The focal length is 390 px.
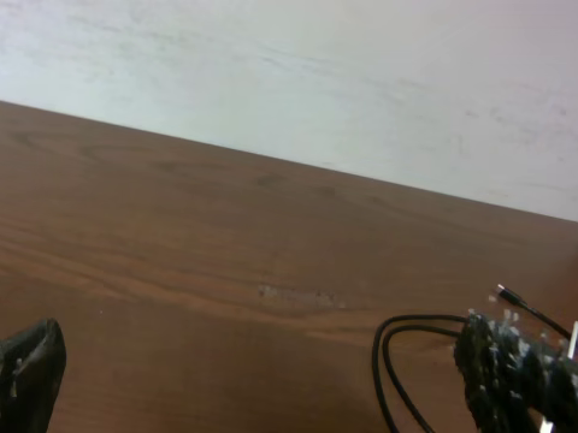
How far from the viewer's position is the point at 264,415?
25.6 centimetres

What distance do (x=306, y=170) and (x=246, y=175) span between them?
0.345ft

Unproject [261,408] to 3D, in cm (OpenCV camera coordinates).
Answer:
(-1.8, 12.8, 26.0)

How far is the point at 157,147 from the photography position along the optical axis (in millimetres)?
551

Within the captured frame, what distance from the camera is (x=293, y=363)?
297 mm

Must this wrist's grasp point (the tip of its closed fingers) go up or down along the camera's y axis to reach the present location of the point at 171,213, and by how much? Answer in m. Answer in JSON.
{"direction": "up", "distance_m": 0.038}

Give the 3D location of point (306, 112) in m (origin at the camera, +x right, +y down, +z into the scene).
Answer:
(0.025, -0.154, 0.582)

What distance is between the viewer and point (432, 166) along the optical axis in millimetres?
631

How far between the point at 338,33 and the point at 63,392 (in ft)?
1.671

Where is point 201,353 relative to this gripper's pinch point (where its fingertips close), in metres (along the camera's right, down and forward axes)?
(-0.056, 0.066, 0.188)

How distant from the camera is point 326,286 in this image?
0.383 meters

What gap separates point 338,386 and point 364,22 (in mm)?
453

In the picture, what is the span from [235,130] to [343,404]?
427mm

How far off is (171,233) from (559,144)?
1.917 feet

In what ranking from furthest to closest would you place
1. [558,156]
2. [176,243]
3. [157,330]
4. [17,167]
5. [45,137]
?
[558,156] > [45,137] > [17,167] > [176,243] > [157,330]

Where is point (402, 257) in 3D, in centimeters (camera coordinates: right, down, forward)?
(12.9, 4.8, 46.1)

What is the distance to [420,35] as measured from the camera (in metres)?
0.535

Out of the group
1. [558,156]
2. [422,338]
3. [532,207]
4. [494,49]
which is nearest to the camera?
[422,338]

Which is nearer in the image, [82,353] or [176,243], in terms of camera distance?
[82,353]

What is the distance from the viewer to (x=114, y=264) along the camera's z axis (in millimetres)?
335

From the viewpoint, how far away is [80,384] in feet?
0.783

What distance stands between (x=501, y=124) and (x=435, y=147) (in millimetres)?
96

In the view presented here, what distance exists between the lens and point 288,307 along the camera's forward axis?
0.346m

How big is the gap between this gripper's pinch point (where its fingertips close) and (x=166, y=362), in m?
0.203

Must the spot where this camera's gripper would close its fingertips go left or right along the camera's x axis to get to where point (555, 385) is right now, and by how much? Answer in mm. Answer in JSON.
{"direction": "right", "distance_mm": 53}

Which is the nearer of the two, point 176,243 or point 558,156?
point 176,243

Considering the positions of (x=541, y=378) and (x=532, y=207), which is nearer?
(x=541, y=378)
